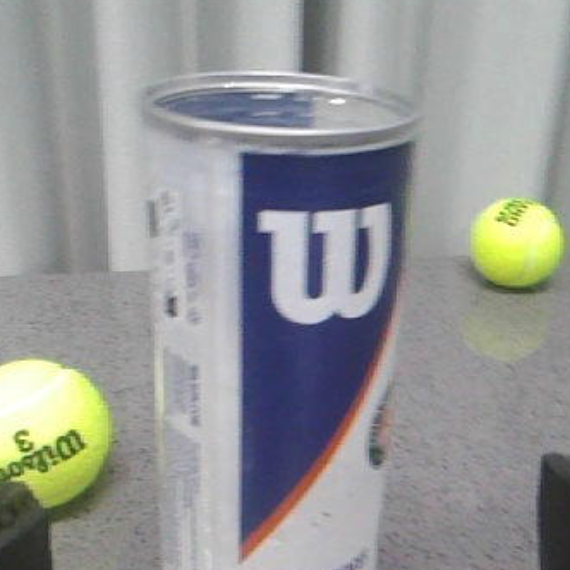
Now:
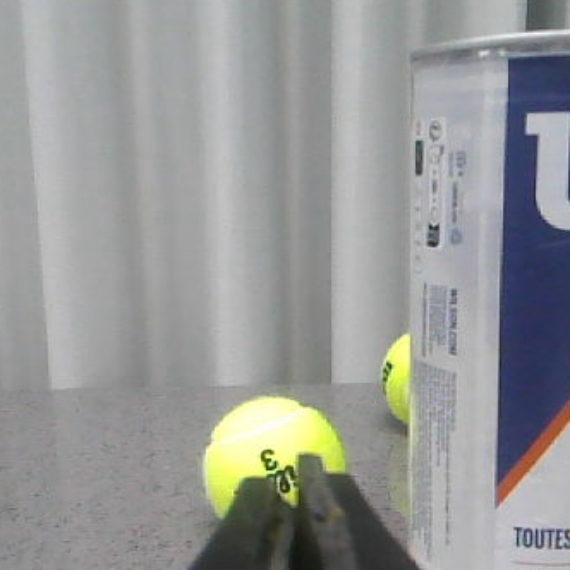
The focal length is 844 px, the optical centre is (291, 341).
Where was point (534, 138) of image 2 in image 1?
[270, 235]
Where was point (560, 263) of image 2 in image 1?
[298, 355]
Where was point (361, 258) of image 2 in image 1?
[134, 141]
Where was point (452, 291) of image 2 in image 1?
[192, 366]
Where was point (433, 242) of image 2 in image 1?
[172, 312]
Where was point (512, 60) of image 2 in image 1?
[244, 155]
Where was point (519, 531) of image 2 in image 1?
out of view
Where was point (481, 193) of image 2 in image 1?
[217, 282]
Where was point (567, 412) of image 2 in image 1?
[305, 484]
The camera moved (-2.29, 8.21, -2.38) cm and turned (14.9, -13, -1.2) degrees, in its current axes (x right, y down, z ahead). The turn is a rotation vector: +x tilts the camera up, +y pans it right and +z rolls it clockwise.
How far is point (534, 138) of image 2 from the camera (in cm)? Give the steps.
In image 1: (270, 235)
Lens distortion: small
Without the rotation = (270, 235) rotated by (-14.9, 13, 1.2) degrees = (465, 458)
Parallax in y = 458 - 138 = 320 px
Pixels from centre = 458 - 341 = 117 px
Depth = (focal length * move down - pixels from centre * move ahead) / parallax = (844 * 8.21 - 117 * (-2.38)) / 320 = (6929.24 - (-278.46)) / 320 = 7207.7 / 320 = 22.5 cm
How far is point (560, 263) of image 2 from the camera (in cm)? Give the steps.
In image 1: (298, 355)
Lens distortion: small
Without the rotation = (298, 355) rotated by (-14.9, 13, 1.2) degrees = (496, 588)
Parallax in y = 588 - 263 = 325 px
Pixels from centre = 588 - 341 = 247 px
Depth = (focal length * move down - pixels from centre * move ahead) / parallax = (844 * 8.21 - 247 * (-2.38)) / 325 = (6929.24 - (-587.86)) / 325 = 7517.1 / 325 = 23.1 cm
